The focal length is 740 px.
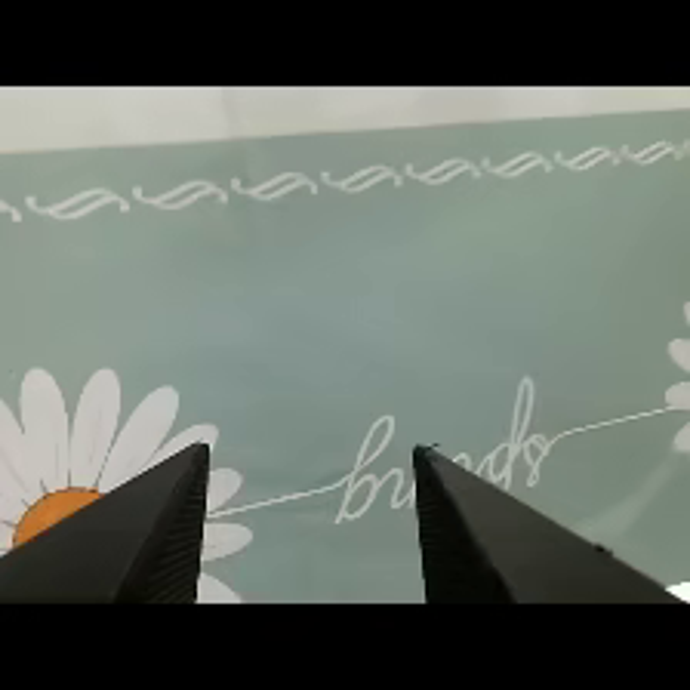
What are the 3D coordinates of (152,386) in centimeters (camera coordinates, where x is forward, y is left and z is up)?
(25.5, 5.8, -1.0)

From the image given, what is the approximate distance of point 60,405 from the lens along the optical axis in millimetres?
245

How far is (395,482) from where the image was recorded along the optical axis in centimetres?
28.6

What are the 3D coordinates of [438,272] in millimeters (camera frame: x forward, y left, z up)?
(293, -46, 33)

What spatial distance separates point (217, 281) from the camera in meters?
0.263

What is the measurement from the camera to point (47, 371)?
244 millimetres

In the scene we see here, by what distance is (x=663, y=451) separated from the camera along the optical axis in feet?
1.080

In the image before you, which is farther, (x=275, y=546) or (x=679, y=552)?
(x=679, y=552)

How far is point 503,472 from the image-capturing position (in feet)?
0.989

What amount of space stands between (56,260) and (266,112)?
92mm

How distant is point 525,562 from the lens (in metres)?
0.077

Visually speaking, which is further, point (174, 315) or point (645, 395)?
point (645, 395)

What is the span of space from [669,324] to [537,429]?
8.3cm

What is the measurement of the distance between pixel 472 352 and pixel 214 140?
0.423ft

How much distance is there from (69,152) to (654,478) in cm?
27.4

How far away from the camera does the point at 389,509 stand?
28.5 centimetres

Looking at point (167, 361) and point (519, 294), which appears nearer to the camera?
point (167, 361)

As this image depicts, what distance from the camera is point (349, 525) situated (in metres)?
0.279

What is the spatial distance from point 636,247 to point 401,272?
0.376 ft

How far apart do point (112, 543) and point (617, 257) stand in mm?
292

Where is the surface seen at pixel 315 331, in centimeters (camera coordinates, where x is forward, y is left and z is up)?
(27.5, 0.2, 1.0)
